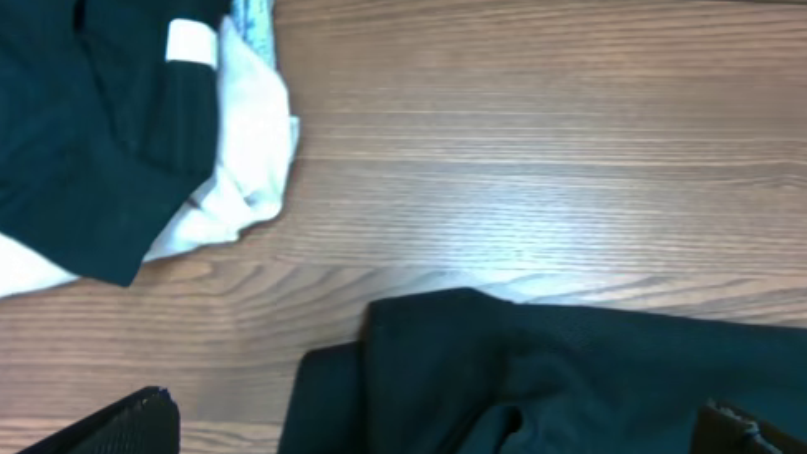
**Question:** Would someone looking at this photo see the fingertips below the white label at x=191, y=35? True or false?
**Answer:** true

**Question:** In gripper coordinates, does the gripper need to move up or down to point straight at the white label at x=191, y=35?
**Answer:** up

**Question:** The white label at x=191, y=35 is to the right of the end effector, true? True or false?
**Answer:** false

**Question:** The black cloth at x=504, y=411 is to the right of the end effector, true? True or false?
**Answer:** true

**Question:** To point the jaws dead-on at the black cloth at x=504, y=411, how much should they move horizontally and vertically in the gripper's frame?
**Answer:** 4.8 centimetres to the right and 21.7 centimetres down

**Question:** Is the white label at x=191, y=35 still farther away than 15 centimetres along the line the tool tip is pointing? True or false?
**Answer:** true

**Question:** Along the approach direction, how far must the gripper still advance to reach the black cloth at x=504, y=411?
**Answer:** ~21.9 centimetres

